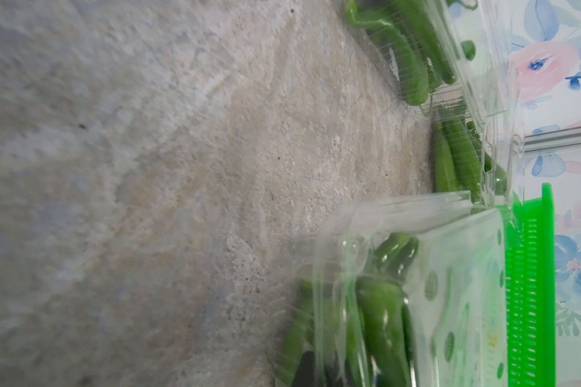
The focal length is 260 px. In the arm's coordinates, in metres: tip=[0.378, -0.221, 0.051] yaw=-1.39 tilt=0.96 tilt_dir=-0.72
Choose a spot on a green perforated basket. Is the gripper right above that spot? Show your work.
Green perforated basket: at (531, 258)
Going straight down, the gripper lands at: (266, 335)
Gap right in the image ~ 0.319 m
Gap up in the image ~ 0.017 m
Image right, in the arm's axes = (cos(yaw), sin(yaw)) = (cos(-1.39), sin(-1.39)) = (0.180, -0.984)
Image up, in the arm's axes = (-sin(yaw), cos(yaw)) = (0.984, 0.180)
Move = gap right * image right + gap up * image up = 0.319 * (0.180, -0.984) + 0.017 * (0.984, 0.180) = (0.074, -0.311) m
Goal = tip + move = (0.378, -0.221) + (0.074, -0.311) = (0.452, -0.532) m
Length of the move = sqrt(0.074**2 + (-0.311)**2) = 0.320 m
Lined up (within 0.02 m)? 0.320 >= 0.02, so no
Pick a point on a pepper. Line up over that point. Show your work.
Pepper: at (373, 20)
Going straight down, the gripper lands at: (266, 335)
Gap right in the image ~ 0.064 m
Gap up in the image ~ 0.171 m
Image right, in the arm's axes = (cos(yaw), sin(yaw)) = (cos(-1.39), sin(-1.39)) = (0.180, -0.984)
Image up, in the arm's axes = (-sin(yaw), cos(yaw)) = (0.984, 0.180)
Move = gap right * image right + gap up * image up = 0.064 * (0.180, -0.984) + 0.171 * (0.984, 0.180) = (0.180, -0.032) m
Goal = tip + move = (0.378, -0.221) + (0.180, -0.032) = (0.558, -0.253) m
Length of the move = sqrt(0.180**2 + (-0.032)**2) = 0.183 m
Already lined up (within 0.02 m)? 0.183 >= 0.02, so no
